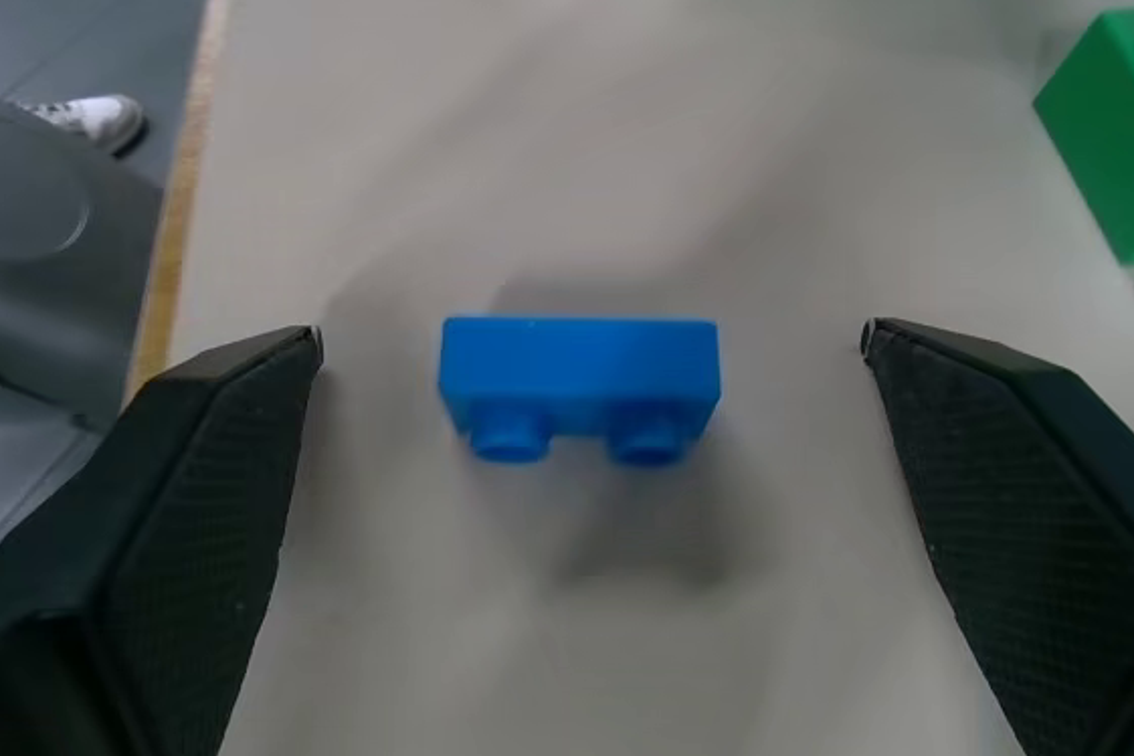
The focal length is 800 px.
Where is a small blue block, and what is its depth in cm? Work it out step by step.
Position in the image: (581, 383)
Endpoints: (438, 388), (719, 393)
Span in pixels = √((719 - 438)² + (393 - 388)²) = 281 px
True span ≈ 3.0 cm
Depth = focal length · true span / span in pixels = 800 · 3.0 / 281 = 8.5 cm
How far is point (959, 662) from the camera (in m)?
0.08
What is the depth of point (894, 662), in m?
0.08
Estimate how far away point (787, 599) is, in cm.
8.7
